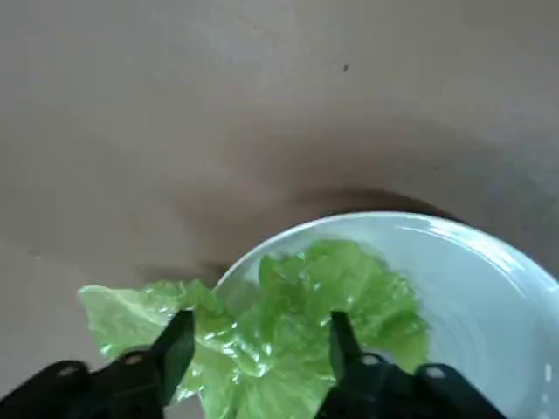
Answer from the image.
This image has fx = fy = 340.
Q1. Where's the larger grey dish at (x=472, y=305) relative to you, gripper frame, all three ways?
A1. 9.3 cm right, then 1.0 cm up, then 0.3 cm back

